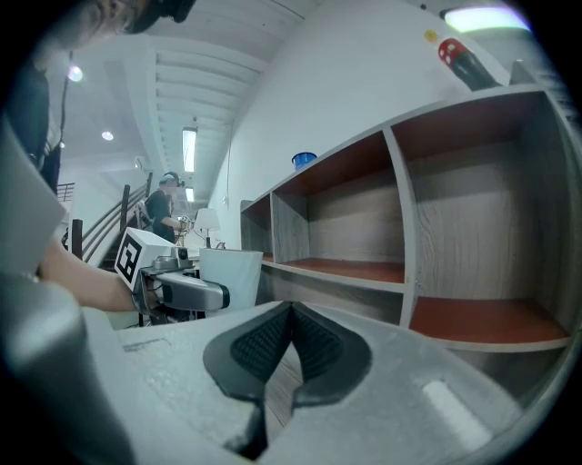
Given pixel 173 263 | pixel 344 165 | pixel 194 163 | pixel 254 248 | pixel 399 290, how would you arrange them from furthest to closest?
pixel 194 163 > pixel 254 248 > pixel 344 165 > pixel 173 263 > pixel 399 290

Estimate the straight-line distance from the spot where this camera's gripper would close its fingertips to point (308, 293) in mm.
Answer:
384

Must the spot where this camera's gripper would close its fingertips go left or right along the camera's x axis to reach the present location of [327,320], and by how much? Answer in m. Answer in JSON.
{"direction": "right", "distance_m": 0.029}

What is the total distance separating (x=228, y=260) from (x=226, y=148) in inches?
87.97

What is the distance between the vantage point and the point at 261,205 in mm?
524

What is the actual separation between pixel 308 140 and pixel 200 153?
281.5 cm

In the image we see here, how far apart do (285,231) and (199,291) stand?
30.0cm

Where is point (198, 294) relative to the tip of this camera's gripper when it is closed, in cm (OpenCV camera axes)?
(-8.3, 0.7, 0.4)

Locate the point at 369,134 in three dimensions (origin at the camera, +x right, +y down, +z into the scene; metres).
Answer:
(0.112, -0.141, 0.159)

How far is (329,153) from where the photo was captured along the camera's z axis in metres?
0.220

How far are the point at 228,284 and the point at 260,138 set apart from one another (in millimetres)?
977

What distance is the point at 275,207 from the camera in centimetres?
38.2

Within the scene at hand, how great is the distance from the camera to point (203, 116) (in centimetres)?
141.5

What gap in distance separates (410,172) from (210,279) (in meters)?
0.371

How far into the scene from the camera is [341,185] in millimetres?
348

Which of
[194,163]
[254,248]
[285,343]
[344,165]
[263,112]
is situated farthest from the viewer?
[194,163]

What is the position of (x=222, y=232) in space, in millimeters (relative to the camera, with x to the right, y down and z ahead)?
(-927, 0, 1716)

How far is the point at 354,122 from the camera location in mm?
303

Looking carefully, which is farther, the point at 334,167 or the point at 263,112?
the point at 263,112

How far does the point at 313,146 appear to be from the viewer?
438 mm

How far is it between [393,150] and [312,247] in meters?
0.346

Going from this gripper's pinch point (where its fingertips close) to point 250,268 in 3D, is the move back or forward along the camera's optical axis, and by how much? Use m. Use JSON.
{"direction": "forward", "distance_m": 0.043}

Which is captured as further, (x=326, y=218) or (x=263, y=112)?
(x=263, y=112)

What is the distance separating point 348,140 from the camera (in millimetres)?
188

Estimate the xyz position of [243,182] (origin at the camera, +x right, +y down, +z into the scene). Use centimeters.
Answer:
(-40.2, -41.4, 106.4)

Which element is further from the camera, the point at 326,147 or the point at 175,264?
the point at 326,147

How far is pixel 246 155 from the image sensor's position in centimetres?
101.8
